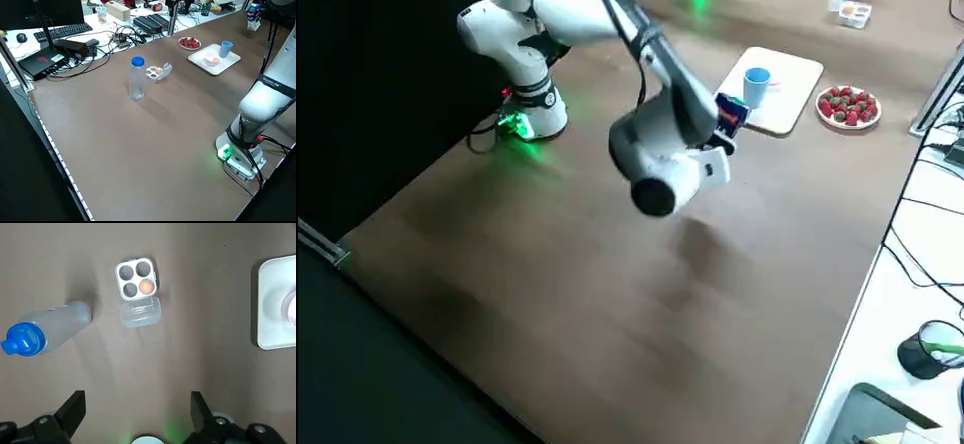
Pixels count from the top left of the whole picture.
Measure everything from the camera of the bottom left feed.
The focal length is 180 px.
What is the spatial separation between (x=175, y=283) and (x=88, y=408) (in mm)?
533

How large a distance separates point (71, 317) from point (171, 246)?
324 millimetres

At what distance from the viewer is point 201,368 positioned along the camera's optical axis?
59.5 centimetres

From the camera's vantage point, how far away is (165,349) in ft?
1.901

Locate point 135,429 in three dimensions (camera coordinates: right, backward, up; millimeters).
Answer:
(-49, -676, -354)

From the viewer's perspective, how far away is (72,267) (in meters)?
0.513

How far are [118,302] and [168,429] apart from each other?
500mm

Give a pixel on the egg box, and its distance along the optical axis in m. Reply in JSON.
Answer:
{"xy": [134, 281], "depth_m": 0.495}

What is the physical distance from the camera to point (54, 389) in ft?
2.091

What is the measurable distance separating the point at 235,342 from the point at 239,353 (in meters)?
0.045

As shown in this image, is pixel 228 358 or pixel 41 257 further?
pixel 228 358

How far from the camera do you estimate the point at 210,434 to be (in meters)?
0.083

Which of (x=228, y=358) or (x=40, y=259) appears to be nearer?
(x=40, y=259)

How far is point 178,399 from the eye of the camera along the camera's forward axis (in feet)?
2.076

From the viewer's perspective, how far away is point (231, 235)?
18.77 inches

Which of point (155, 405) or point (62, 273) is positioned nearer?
point (62, 273)

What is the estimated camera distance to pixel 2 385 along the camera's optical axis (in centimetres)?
63.8

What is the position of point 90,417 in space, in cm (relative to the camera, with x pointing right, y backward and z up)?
(-21.7, -66.8, -30.9)

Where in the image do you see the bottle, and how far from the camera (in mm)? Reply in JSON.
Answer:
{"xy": [51, 327], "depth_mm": 354}
